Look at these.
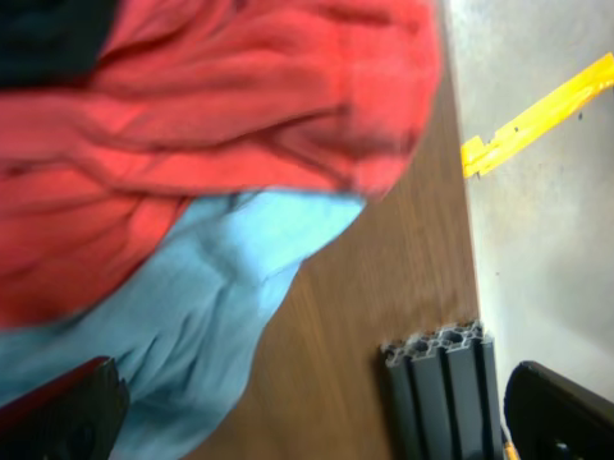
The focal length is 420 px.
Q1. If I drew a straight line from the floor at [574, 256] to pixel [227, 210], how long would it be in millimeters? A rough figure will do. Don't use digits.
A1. one thousand two hundred seventy-three millimetres

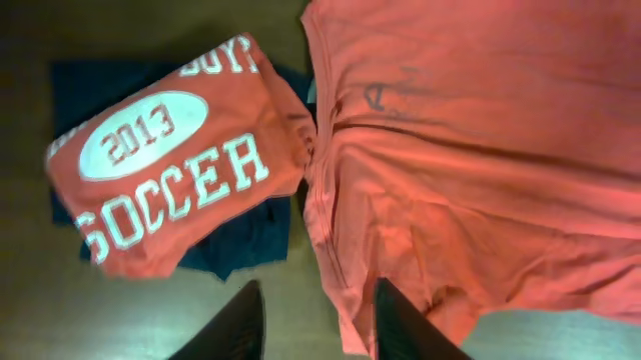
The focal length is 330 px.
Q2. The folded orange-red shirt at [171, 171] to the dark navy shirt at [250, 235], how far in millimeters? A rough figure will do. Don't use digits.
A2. one hundred one millimetres

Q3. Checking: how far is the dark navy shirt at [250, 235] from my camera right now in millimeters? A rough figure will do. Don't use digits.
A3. three hundred thirty-nine millimetres

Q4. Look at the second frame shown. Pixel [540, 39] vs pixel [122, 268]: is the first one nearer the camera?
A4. nope

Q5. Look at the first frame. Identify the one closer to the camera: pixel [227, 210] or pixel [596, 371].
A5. pixel [227, 210]

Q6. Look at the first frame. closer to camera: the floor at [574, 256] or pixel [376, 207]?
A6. pixel [376, 207]

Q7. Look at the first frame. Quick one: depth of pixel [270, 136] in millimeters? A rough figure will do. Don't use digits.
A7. one hundred fifty-one millimetres

